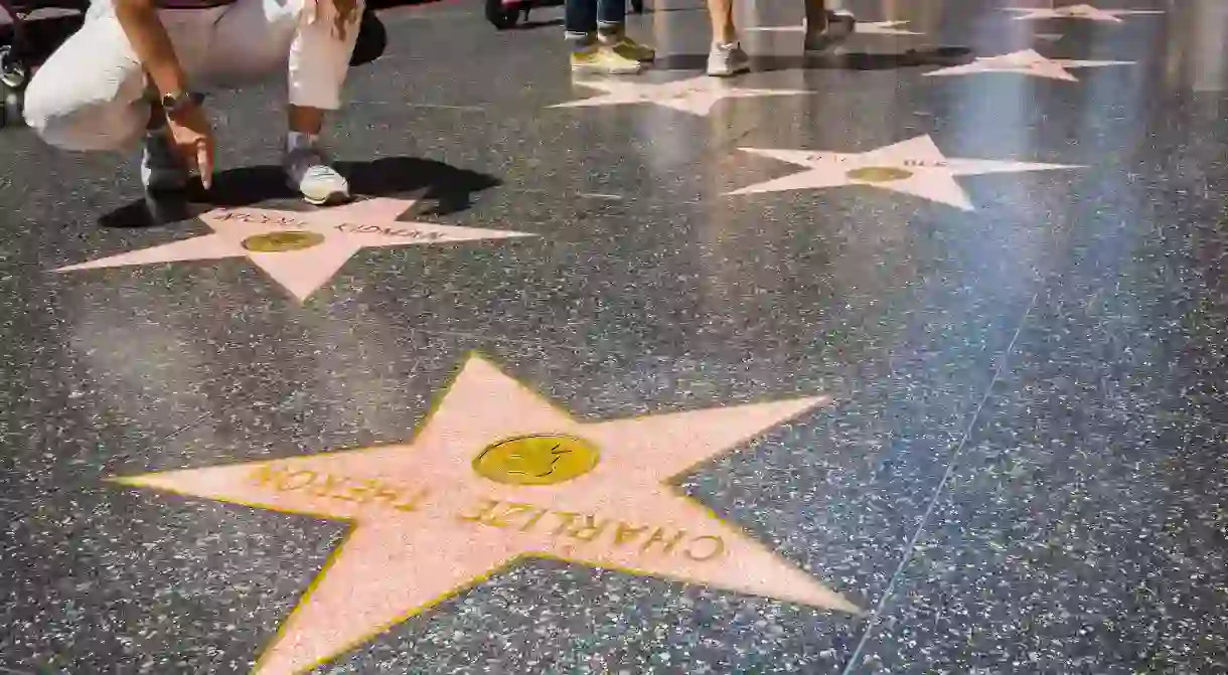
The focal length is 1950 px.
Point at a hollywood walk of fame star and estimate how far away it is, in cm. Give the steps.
Position in the image: (299, 241)
Edge pixels: (59, 268), (534, 234)
Span in pixels = √((534 - 59)² + (268 - 234)²) = 476 px
True span ≈ 84.6 cm
Depth = focal length × true span / span in pixels = 1950 × 84.6 / 476 = 346.6 cm
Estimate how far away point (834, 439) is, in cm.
257.0
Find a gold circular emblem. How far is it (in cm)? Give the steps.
Position in the image: (536, 459)
Edge pixels: (473, 464), (599, 455)
Span in pixels = √((599 - 473)² + (464 - 455)²) = 126 px
True span ≈ 16.5 cm
Depth = focal length × true span / span in pixels = 1950 × 16.5 / 126 = 255.4 cm
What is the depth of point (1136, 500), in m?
2.407
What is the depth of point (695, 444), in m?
2.571
